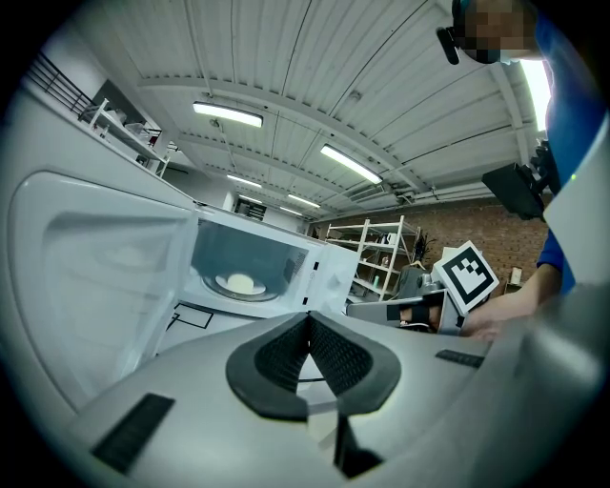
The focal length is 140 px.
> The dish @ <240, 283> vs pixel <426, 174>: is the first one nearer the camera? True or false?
True.
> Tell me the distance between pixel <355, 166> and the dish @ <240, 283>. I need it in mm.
2491
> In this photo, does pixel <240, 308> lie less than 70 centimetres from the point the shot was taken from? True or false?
True.
